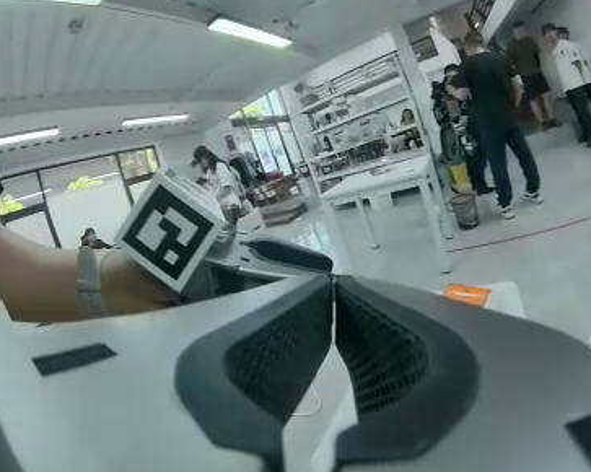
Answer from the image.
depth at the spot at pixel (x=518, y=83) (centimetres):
124
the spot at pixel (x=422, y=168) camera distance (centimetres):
139
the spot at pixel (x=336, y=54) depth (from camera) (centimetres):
324
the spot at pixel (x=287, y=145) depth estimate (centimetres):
482
